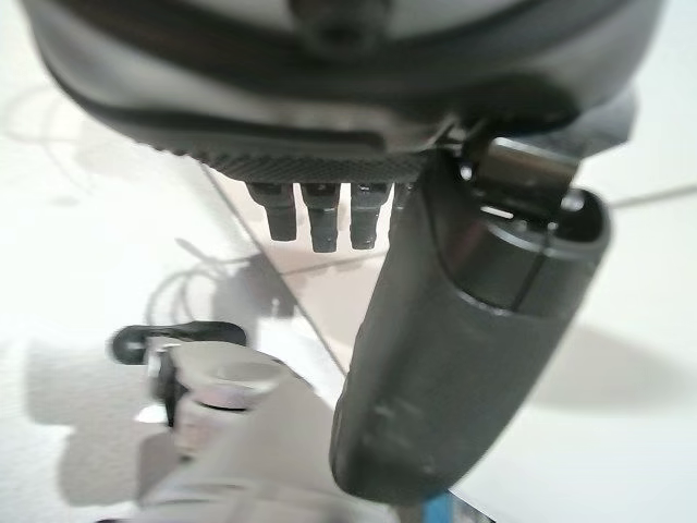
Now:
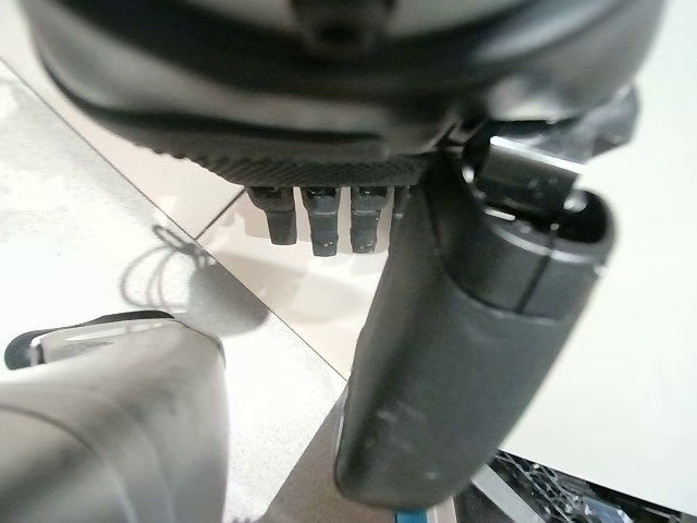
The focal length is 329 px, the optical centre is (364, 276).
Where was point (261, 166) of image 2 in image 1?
on the gripper
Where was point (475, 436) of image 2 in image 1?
on the gripper
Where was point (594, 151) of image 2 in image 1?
on the gripper
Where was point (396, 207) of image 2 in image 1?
on the gripper
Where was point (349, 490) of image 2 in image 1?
on the gripper
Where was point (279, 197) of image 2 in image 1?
on the gripper
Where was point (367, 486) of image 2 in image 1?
on the gripper
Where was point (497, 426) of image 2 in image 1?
on the gripper
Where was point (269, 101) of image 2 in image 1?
on the gripper
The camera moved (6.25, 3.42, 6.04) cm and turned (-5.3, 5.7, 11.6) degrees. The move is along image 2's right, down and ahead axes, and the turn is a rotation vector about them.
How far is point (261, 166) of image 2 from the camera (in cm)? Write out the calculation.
In image 1: it moves with the camera, so can't triangulate
Depth ~ 7.2 cm
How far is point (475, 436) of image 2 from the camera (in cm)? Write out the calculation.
In image 1: it moves with the camera, so can't triangulate
Depth ~ 6.3 cm
